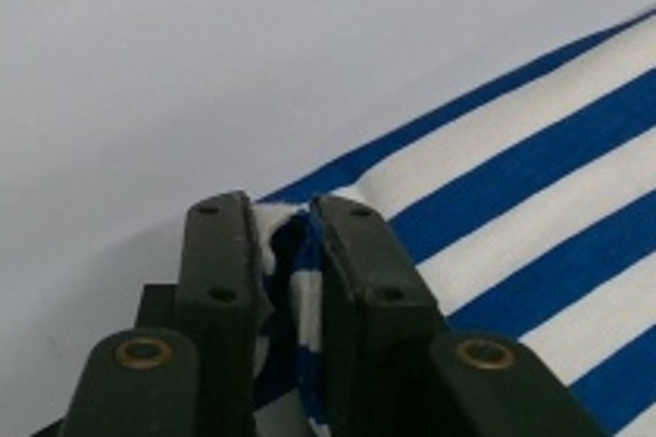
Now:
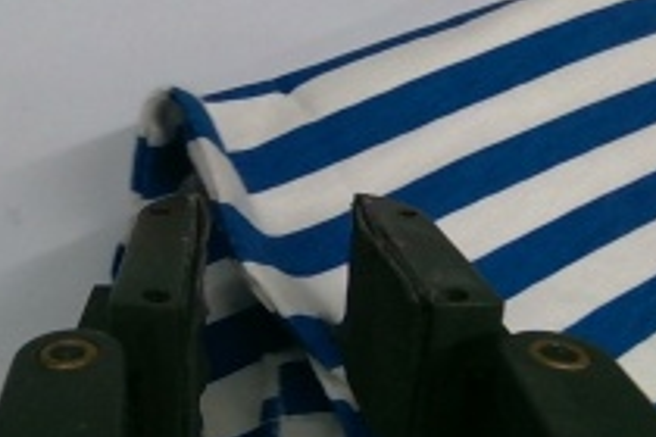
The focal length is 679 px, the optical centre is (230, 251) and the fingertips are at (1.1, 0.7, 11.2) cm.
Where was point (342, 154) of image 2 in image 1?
[420, 255]
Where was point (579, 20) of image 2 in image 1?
out of view
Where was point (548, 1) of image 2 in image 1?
out of view
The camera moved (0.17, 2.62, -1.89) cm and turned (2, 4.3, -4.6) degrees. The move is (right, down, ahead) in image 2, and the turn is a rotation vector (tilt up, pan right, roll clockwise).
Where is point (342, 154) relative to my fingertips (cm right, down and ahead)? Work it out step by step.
In image 1: (420, 255)
Lens distortion: small
Corrected for the turn = (420, 255) rotated by (-2, -4.3, 4.6) degrees = (364, 291)
Shift in y = 291 − 154 = 137 px
Pixels from centre = 291 − 251 = 40 px
Depth = (focal length × move down − pixels from centre × move ahead) / shift = (679 × 2.62 − 40 × (-1.89)) / 137 = (1778.98 − (-75.6)) / 137 = 1854.58 / 137 = 13.5 cm
Right of the camera = (x − centre x) × depth / focal length = (342 − 230) × 13.5 / 679 = 2.2 cm
Down from the camera = (y − centre y) × depth / focal length = (154 − 251) × 13.5 / 679 = -1.9 cm
Offset = (right, down, depth) − fingertips = (2.2, -1.9, 13.5) − (1.1, 0.7, 11.2) = (1.1, -2.6, 2.3) cm
Between the fingers? no
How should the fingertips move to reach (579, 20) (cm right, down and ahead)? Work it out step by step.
In image 1: out of view, so can't triangulate
Depth ≈ 15.4 cm
Right of the camera = (x − centre x) × depth / focal length = (579 − 230) × 15.4 / 679 = 7.9 cm
Down from the camera = (y − centre y) × depth / focal length = (20 − 251) × 15.4 / 679 = -5.2 cm
Offset = (right, down, depth) − fingertips = (7.9, -5.2, 15.4) − (1.1, 0.7, 11.2) = (6.8, -5.9, 4.2) cm
Between the fingers? no
